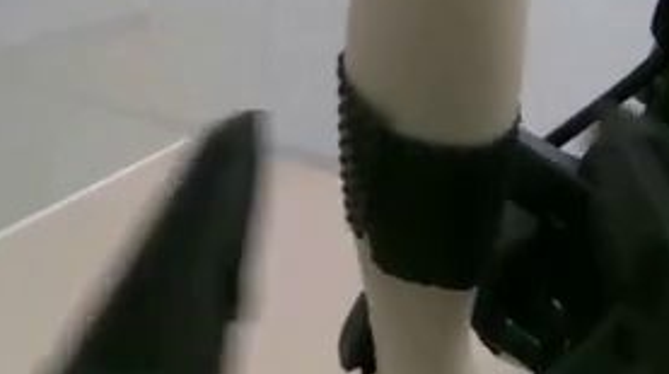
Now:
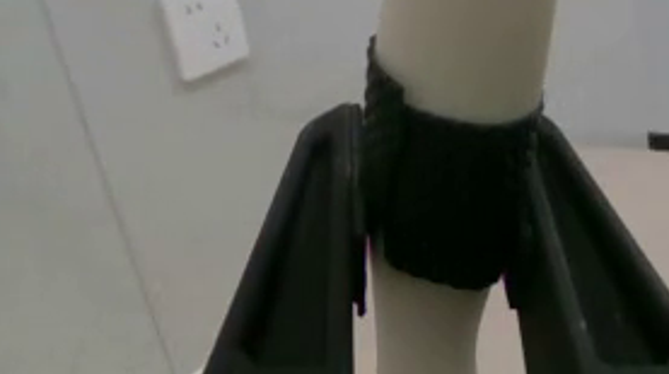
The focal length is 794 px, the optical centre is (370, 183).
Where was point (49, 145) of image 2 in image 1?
out of view
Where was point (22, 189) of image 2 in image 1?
out of view
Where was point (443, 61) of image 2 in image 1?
moved
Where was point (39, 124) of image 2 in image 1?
out of view
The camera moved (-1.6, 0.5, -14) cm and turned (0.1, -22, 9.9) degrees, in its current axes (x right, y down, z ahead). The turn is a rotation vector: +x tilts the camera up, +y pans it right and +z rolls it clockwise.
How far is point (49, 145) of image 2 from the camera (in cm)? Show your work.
Match in image 1: out of view, so can't triangulate
Depth by eye: about 65.8 cm
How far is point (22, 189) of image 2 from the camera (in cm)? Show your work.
Match in image 1: out of view, so can't triangulate
Depth by eye: about 64.0 cm
